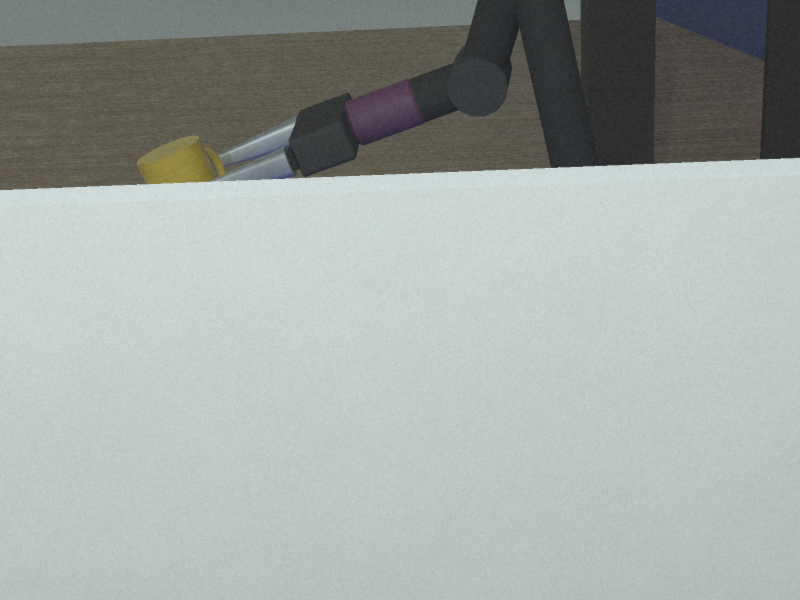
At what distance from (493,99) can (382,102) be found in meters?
0.118

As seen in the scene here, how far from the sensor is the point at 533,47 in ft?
5.043

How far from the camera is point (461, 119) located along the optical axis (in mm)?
4781

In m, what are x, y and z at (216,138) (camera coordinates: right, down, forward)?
(-0.571, -0.503, 4.754)

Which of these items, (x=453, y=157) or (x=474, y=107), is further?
(x=453, y=157)

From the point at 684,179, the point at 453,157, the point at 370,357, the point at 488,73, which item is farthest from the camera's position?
the point at 453,157

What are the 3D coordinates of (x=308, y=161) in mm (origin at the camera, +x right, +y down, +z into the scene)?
(-96, -145, 1594)

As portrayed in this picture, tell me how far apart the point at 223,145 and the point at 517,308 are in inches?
160.60

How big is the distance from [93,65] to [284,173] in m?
4.158

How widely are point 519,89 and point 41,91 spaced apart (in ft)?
5.464

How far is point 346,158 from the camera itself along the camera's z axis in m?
1.592

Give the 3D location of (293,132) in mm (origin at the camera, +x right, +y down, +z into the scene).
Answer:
(-112, -177, 1610)

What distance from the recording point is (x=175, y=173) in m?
1.619

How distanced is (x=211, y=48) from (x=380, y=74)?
77.4 centimetres

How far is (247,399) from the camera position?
71.0 cm

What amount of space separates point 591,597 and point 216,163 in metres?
1.047

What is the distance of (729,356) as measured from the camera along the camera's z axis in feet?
2.264

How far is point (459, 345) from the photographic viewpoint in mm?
693

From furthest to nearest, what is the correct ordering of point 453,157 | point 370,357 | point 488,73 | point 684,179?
point 453,157 → point 488,73 → point 370,357 → point 684,179

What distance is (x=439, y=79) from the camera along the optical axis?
1.605 metres

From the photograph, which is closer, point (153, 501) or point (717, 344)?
point (717, 344)

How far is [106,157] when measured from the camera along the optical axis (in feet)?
15.270
